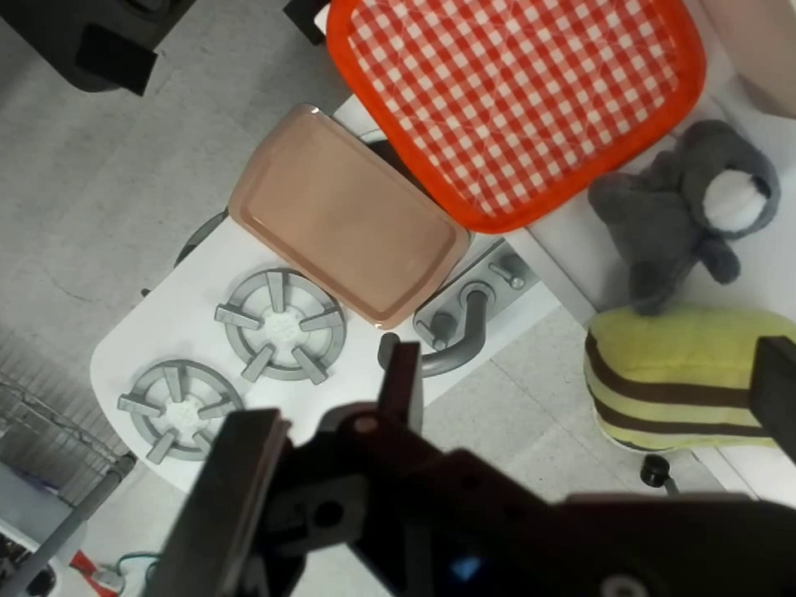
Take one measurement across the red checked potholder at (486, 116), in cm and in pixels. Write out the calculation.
True size ~ 11.0 cm
Endpoints: (371, 116), (686, 116)
Size in the image = 686 - 371 = 315 px
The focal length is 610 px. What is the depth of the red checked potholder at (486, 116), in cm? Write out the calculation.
Distance from the camera = focal length * true size / size in the image = 610 * 11.0 / 315 = 21.3 cm
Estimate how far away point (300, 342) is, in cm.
66.3
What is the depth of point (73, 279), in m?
1.145
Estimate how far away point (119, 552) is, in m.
1.390
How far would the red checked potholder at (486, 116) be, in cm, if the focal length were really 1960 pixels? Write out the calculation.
Distance from the camera = focal length * true size / size in the image = 1960 * 11.0 / 315 = 68.4 cm
